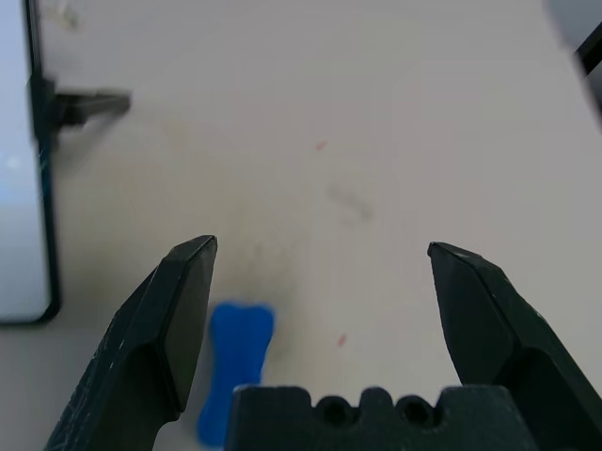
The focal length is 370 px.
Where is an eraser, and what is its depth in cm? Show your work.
Location: (235, 362)
Edge pixels: (210, 373), (261, 380)
Size in pixels = sqrt((261 - 210)^2 + (380 - 373)^2) = 51 px
Physical size: about 2.2 cm
Distance from the camera = focal length * physical size / size in pixels = 370 * 2.2 / 51 = 16.0 cm
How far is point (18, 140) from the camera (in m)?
0.170
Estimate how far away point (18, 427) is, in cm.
15.4
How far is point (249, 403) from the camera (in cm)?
6.0
